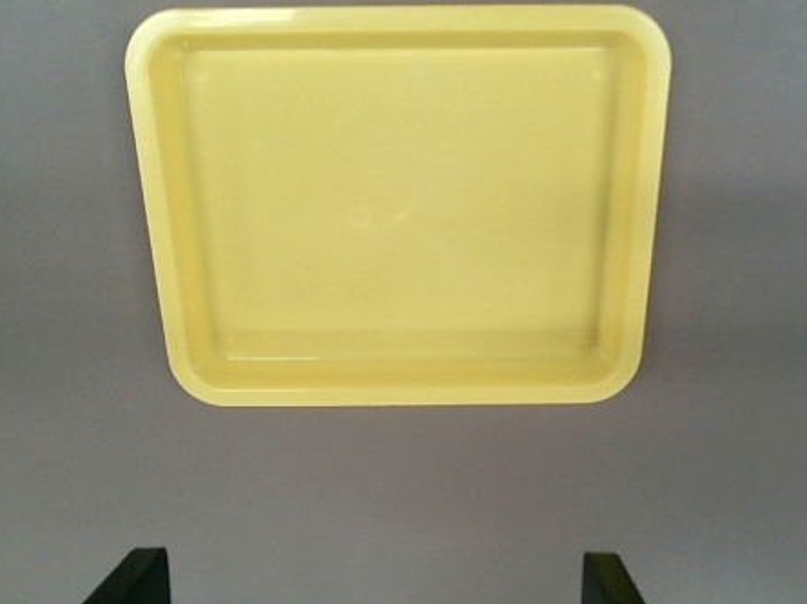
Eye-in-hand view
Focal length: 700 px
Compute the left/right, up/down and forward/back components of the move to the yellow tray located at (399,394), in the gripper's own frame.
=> 0.008m to the left, then 0.037m down, then 0.339m forward
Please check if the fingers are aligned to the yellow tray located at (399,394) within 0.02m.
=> no
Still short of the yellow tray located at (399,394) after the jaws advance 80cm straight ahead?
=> no
